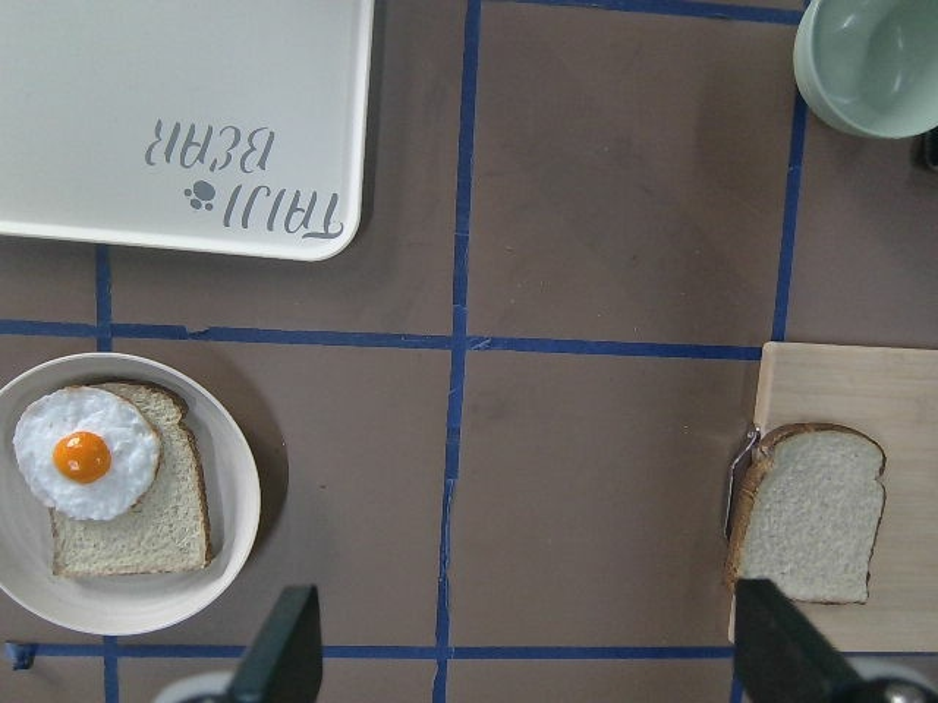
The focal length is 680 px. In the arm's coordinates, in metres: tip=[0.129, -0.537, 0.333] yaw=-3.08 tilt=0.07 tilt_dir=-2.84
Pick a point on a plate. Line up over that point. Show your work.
Plate: at (112, 604)
Spot straight below the gripper: (459, 397)
Gap right in the image ≈ -0.250 m
Gap up in the image ≈ -0.143 m
Image right, in the arm's axes = (cos(yaw), sin(yaw)) = (cos(-3.08), sin(-3.08)) = (-0.998, -0.062)
Image up, in the arm's axes = (-sin(yaw), cos(yaw)) = (0.062, -0.998)
Move = gap right × image right + gap up × image up = -0.250 × (-0.998, -0.062) + (-0.143) × (0.062, -0.998) = (0.241, 0.158) m
Target = tip + move = (0.129, -0.537) + (0.241, 0.158) = (0.370, -0.379) m
Length of the move = √(0.241² + 0.158²) = 0.288 m
Lined up before moving (within 0.02 m)? 0.288 ≥ 0.02, so no
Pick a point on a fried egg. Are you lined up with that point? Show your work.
Fried egg: at (85, 447)
Spot straight below the gripper: (459, 397)
Gap right in the image ≈ -0.248 m
Gap up in the image ≈ -0.023 m
Image right, in the arm's axes = (cos(yaw), sin(yaw)) = (cos(-3.08), sin(-3.08)) = (-0.998, -0.062)
Image up, in the arm's axes = (-sin(yaw), cos(yaw)) = (0.062, -0.998)
Move = gap right × image right + gap up × image up = -0.248 × (-0.998, -0.062) + (-0.023) × (0.062, -0.998) = (0.246, 0.038) m
Target = tip + move = (0.129, -0.537) + (0.246, 0.038) = (0.375, -0.499) m
Length of the move = √(0.246² + 0.038²) = 0.249 m
Lined up (within 0.02 m)? 0.249 ≥ 0.02, so no
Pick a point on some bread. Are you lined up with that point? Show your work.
Bread: at (812, 497)
Spot straight below the gripper: (459, 397)
Gap right in the image ≈ 0.255 m
Gap up in the image ≈ -0.077 m
Image right, in the arm's axes = (cos(yaw), sin(yaw)) = (cos(-3.08), sin(-3.08)) = (-0.998, -0.062)
Image up, in the arm's axes = (-sin(yaw), cos(yaw)) = (0.062, -0.998)
Move = gap right × image right + gap up × image up = 0.255 × (-0.998, -0.062) + (-0.077) × (0.062, -0.998) = (-0.259, 0.061) m
Target = tip + move = (0.129, -0.537) + (-0.259, 0.061) = (-0.130, -0.476) m
Length of the move = √((-0.259)² + 0.061²) = 0.266 m
Lined up (within 0.02 m)? 0.266 ≥ 0.02, so no
